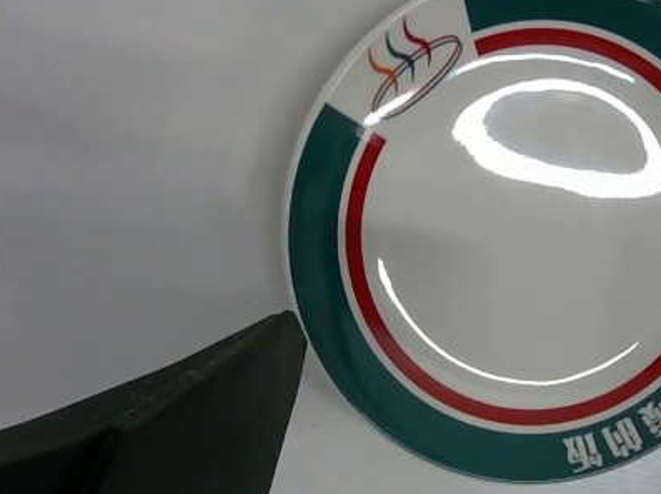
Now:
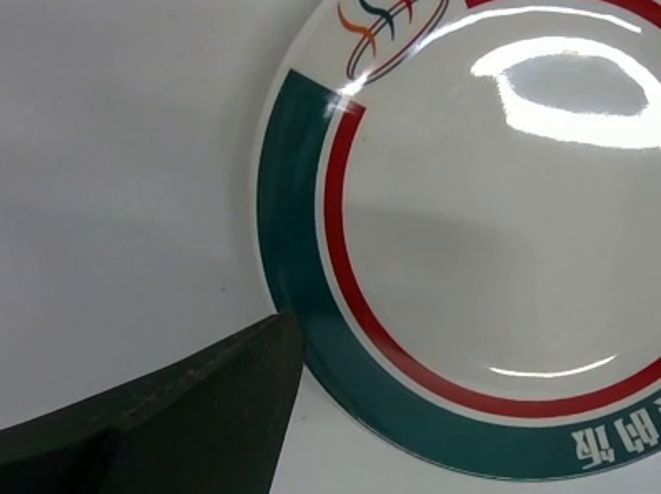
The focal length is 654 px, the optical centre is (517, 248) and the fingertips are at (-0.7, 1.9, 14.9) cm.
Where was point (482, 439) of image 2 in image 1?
[481, 444]
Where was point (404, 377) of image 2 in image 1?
[412, 385]
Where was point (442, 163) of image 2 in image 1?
[451, 189]
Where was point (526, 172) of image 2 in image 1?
[526, 198]
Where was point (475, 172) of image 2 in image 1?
[481, 197]
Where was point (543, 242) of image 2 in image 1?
[540, 262]
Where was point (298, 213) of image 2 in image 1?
[322, 231]
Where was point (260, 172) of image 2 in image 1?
[293, 196]
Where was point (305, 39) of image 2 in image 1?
[339, 77]
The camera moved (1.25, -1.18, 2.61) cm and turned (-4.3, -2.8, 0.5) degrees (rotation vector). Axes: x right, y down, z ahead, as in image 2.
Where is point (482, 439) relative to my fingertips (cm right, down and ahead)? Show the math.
Same point in image 1: (481, 444)
Lens distortion: small
Corrected for the turn = (481, 444) rotated by (4.3, 2.8, -0.5) degrees = (515, 392)
Parallax in y = 392 - 439 = -47 px
Pixels from centre = 392 - 248 = 144 px
Depth = (focal length * move down - pixels from centre * move ahead) / parallax = (654 * (-1.18) - 144 * 2.61) / (-47) = (-771.72 - 375.84) / (-47) = -1147.56 / (-47) = 24.4 cm
Right of the camera = (x - centre x) * depth / focal length = (482 - 517) * 24.4 / 654 = -1.3 cm
Down from the camera = (y - centre y) * depth / focal length = (439 - 248) * 24.4 / 654 = 7.1 cm
From the fingertips = (right, down, depth) - fingertips = (-1.3, 7.1, 24.4) - (-0.7, 1.9, 14.9) = (-0.6, 5.2, 9.5) cm
Is that point where the fingertips would close? no
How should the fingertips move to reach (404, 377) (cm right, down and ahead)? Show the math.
Same point in image 1: (412, 385)
Lens distortion: small
Corrected for the turn = (412, 385) rotated by (4.3, 2.8, -0.5) degrees = (447, 334)
Parallax in x = 447 - 404 = 43 px
Pixels from centre = 447 - 517 = -70 px
Depth = (focal length * move right - pixels from centre * move ahead) / parallax = (654 * 1.25 - (-70) * 2.61) / 43 = (817.5 - (-182.7)) / 43 = 1000.2 / 43 = 23.3 cm
Right of the camera = (x - centre x) * depth / focal length = (404 - 517) * 23.3 / 654 = -4.0 cm
Down from the camera = (y - centre y) * depth / focal length = (377 - 248) * 23.3 / 654 = 4.6 cm
From the fingertips = (right, down, depth) - fingertips = (-4.0, 4.6, 23.3) - (-0.7, 1.9, 14.9) = (-3.3, 2.7, 8.4) cm
Is that point where the fingertips would close? no
